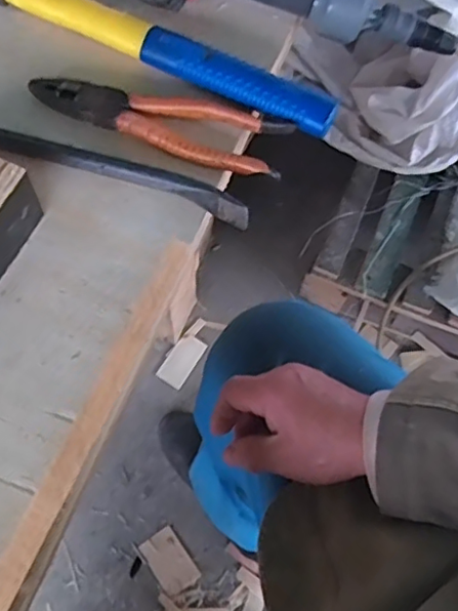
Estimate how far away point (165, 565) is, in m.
0.974
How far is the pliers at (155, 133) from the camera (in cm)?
46.8
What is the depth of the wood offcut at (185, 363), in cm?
109.1
